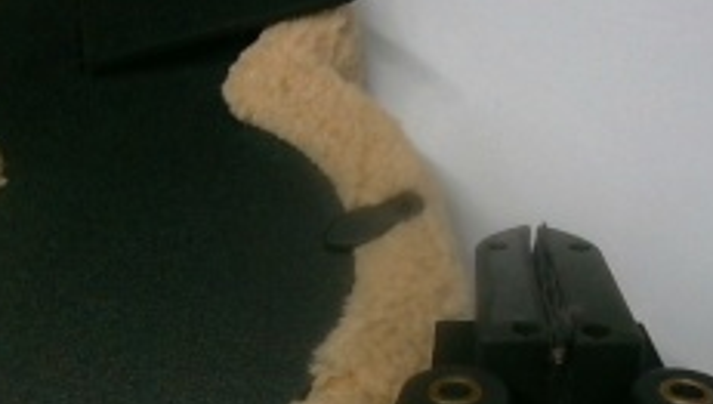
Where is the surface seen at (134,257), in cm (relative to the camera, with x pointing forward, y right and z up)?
(15.3, -4.7, -1.2)

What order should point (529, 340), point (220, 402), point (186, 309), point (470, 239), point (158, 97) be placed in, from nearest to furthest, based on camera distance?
point (529, 340) < point (220, 402) < point (186, 309) < point (470, 239) < point (158, 97)

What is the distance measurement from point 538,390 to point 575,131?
0.368 ft

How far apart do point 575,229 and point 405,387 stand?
97 millimetres

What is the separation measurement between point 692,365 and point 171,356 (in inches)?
4.13

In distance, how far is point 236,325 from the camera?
132mm

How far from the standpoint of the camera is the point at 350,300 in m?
0.126

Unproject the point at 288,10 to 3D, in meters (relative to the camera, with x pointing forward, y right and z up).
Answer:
(0.184, -0.017, 0.050)

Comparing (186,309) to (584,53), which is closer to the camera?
(186,309)

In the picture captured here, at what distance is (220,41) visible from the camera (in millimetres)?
189

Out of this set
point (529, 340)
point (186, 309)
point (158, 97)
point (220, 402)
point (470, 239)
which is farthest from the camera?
point (158, 97)

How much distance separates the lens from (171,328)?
135mm

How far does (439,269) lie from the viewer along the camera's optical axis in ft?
0.398

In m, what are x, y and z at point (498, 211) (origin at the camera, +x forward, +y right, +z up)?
(0.163, 0.035, -0.002)

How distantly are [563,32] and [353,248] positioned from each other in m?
0.104

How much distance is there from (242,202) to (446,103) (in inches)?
2.51

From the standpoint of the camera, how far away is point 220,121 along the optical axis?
0.583ft

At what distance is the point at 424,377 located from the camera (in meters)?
0.074

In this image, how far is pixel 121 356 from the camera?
132 mm

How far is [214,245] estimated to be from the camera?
151 millimetres

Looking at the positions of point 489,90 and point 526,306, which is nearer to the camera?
point 526,306

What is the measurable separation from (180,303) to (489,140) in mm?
87

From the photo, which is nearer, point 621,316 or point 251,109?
point 621,316
